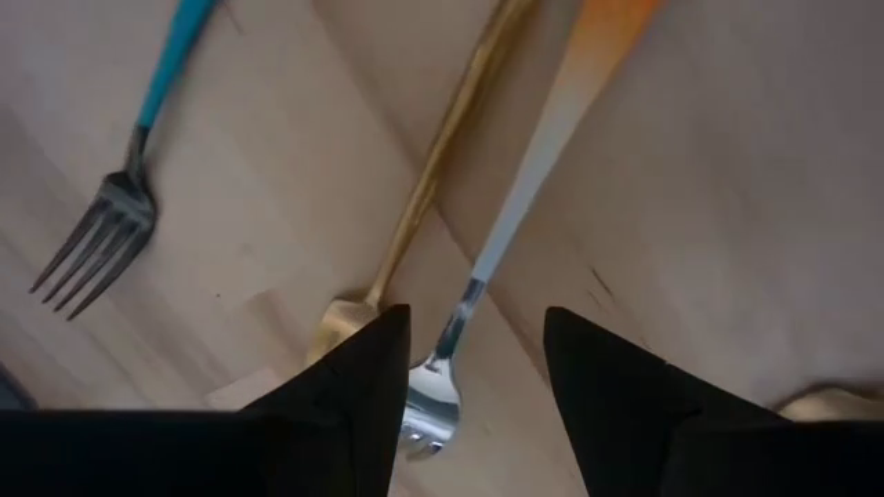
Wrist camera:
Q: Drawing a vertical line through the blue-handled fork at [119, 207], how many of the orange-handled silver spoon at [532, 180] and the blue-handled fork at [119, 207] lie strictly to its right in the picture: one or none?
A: one
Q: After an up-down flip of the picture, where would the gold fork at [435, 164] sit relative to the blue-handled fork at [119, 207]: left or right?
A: right
